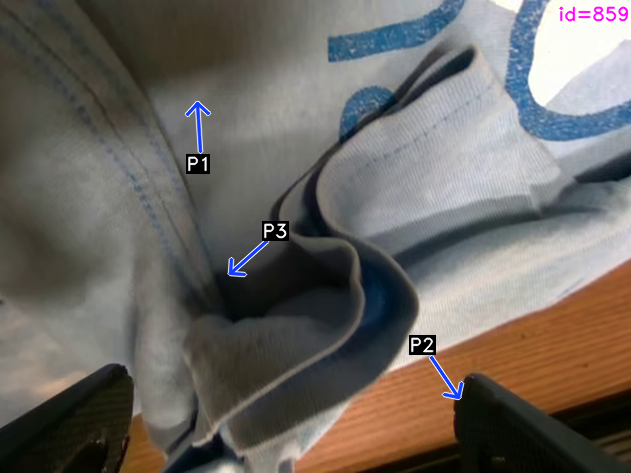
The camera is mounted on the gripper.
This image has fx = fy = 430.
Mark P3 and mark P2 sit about 65 mm from each other.
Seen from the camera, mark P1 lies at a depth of 89 mm.
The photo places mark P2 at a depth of 98 mm.
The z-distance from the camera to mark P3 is 118 mm.
